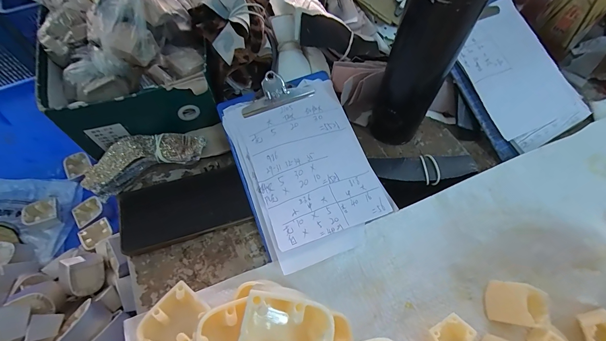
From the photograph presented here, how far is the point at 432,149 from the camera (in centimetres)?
39.3

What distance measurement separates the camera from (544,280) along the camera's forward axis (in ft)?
0.974

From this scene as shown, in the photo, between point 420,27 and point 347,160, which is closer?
point 420,27

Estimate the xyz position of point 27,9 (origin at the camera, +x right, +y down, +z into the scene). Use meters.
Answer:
(-1.070, -0.624, 1.126)

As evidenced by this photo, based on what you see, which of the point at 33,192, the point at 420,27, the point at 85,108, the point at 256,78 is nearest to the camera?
the point at 420,27

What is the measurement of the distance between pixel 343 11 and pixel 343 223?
29.8cm

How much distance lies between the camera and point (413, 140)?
395mm

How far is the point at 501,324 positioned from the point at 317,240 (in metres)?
0.200

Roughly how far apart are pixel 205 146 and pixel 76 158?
0.461m

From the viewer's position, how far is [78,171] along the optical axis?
63.7cm

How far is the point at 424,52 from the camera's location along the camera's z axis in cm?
27.8

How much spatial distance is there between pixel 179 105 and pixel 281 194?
16.3 centimetres

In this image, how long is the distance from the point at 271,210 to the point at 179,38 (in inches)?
9.59

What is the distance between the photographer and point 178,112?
0.355 m

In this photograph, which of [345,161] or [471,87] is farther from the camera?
[471,87]

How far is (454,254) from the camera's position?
312 mm

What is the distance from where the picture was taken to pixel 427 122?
411 mm

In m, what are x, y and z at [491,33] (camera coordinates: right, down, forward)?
(0.265, -0.192, 0.407)

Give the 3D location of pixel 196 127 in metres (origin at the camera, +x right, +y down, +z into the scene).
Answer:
(-0.143, -0.058, 0.390)

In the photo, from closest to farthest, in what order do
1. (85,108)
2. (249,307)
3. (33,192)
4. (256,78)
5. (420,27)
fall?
(249,307)
(420,27)
(85,108)
(256,78)
(33,192)

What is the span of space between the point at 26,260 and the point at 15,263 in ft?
0.063

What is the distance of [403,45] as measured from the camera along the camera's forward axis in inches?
11.28

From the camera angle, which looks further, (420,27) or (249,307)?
(420,27)
